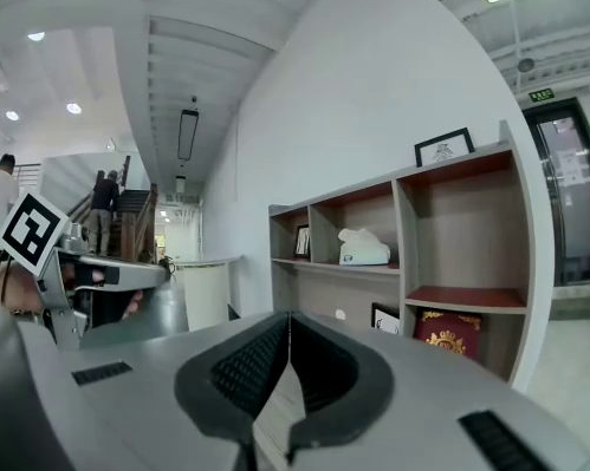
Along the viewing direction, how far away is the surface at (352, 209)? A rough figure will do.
~0.61 metres.

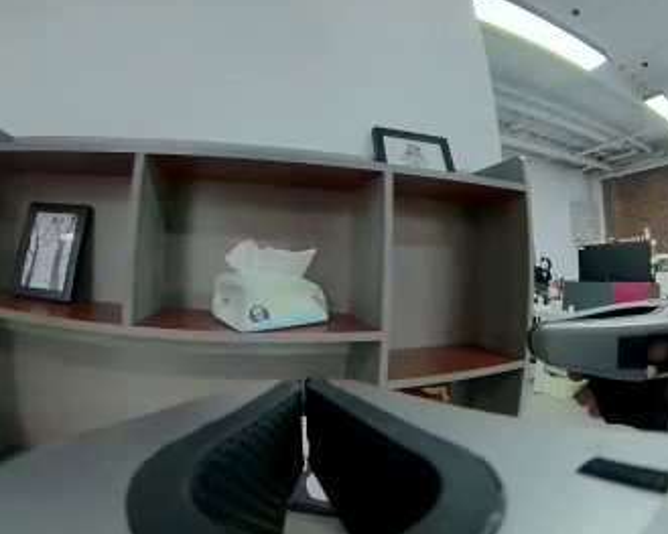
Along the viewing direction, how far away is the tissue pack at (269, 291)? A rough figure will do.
~0.36 metres.

